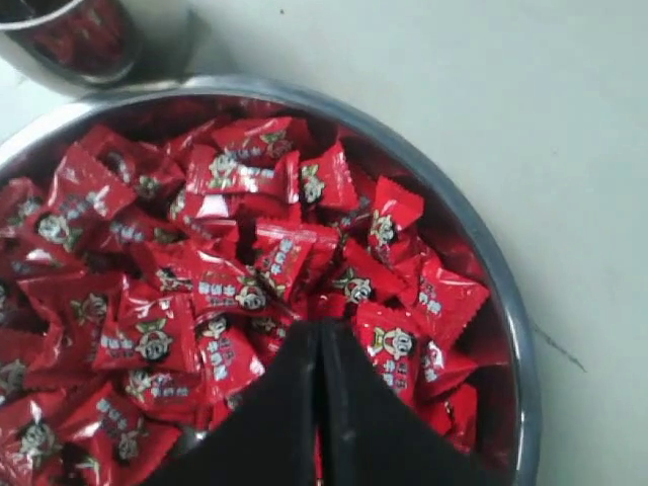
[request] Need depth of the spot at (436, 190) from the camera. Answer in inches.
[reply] 7.0 in from the camera.
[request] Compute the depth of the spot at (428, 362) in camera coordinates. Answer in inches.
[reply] That's 7.4 in.
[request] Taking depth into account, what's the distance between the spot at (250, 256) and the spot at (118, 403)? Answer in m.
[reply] Roughly 0.074 m.
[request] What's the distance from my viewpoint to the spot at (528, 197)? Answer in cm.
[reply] Roughly 21.3 cm.
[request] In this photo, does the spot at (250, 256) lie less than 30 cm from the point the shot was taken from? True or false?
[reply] True
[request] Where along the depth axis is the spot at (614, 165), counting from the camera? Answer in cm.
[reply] Maybe 21.2 cm.
